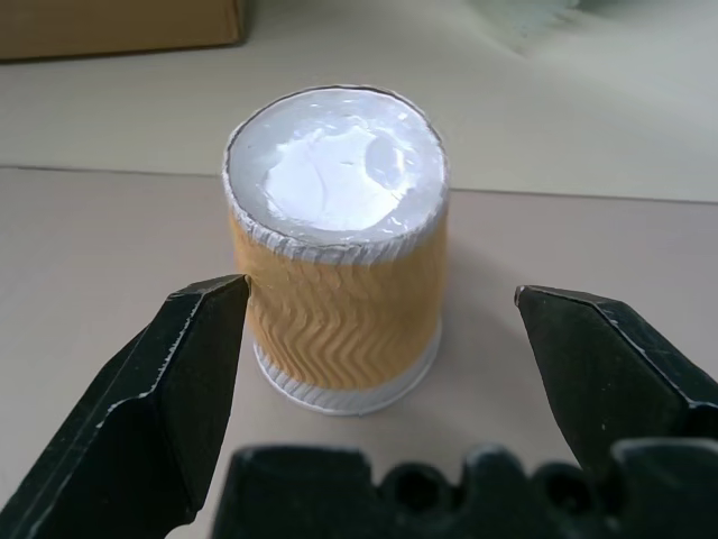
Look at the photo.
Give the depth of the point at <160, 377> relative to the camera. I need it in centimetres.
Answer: 6 centimetres
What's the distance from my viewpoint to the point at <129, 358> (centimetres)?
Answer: 6 centimetres
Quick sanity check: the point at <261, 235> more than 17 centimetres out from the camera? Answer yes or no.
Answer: no
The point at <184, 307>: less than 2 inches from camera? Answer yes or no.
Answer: no
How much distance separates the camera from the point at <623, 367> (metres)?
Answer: 0.07 metres
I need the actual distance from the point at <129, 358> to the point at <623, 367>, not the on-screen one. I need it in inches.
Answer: 3 inches
